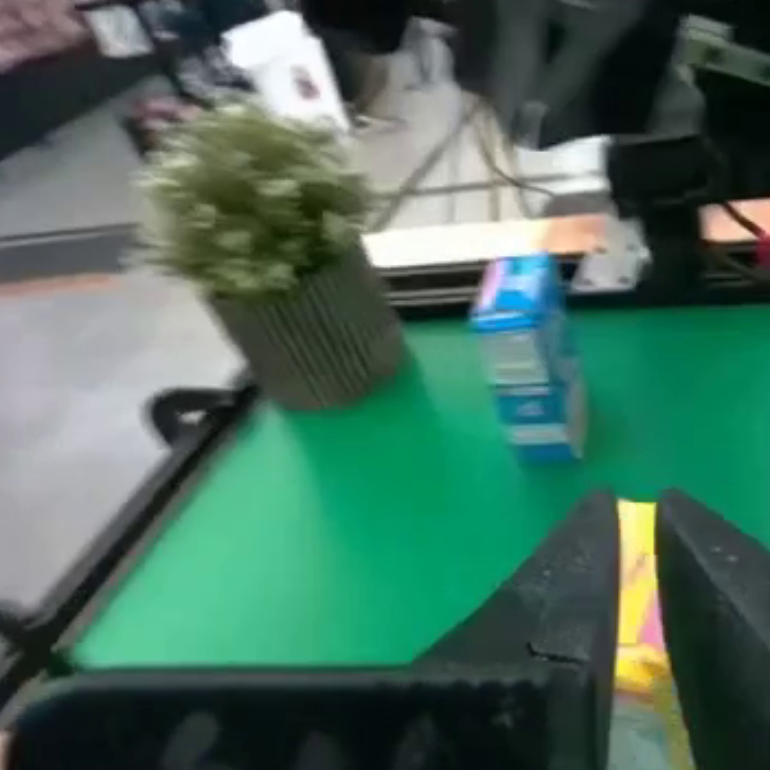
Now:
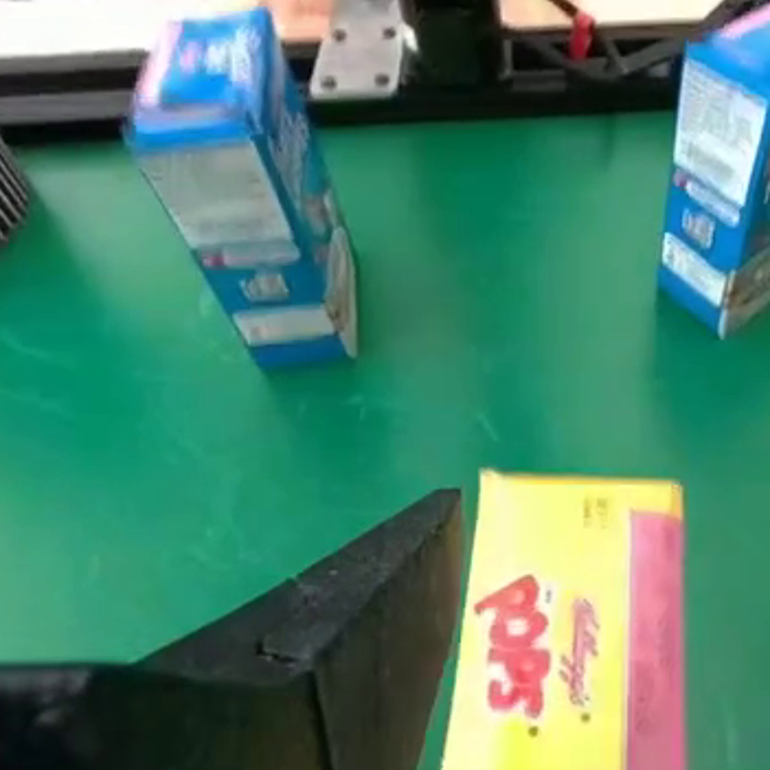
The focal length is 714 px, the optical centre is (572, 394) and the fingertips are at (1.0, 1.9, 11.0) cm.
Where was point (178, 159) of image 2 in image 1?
[494, 337]
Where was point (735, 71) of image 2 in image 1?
out of view
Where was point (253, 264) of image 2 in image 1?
[525, 396]
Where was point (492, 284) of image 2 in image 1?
[688, 414]
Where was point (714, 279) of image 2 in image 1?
out of view
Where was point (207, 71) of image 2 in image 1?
[515, 291]
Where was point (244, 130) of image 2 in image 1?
[529, 323]
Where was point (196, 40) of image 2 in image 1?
[511, 273]
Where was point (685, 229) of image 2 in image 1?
out of view
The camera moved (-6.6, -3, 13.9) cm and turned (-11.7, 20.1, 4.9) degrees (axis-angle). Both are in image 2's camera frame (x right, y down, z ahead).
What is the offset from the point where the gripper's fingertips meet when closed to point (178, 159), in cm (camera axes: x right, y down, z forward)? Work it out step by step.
Match in image 1: (494, 337)
Lens distortion: small, but the shift is too small to rely on once the turn is undone
Estimated depth ≈ 21.9 cm
Right of the camera = (x - centre x) * depth / focal length = (178 - 572) * 21.9 / 714 = -12.1 cm
Down from the camera = (y - centre y) * depth / focal length = (159 - 394) * 21.9 / 714 = -7.2 cm
Offset = (right, down, depth) - fingertips = (-12.1, -7.2, 21.9) - (1.0, 1.9, 11.0) = (-13.1, -9.1, 10.9) cm
Between the fingers? no
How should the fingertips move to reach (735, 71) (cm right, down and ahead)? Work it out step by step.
Match in image 1: out of view, so can't triangulate
Estimated depth ≈ 23.4 cm
Right of the camera = (x - centre x) * depth / focal length = (735 - 572) * 23.4 / 714 = 5.3 cm
Down from the camera = (y - centre y) * depth / focal length = (71 - 394) * 23.4 / 714 = -10.6 cm
Offset = (right, down, depth) - fingertips = (5.3, -10.6, 23.4) - (1.0, 1.9, 11.0) = (4.3, -12.5, 12.4) cm
Between the fingers? no
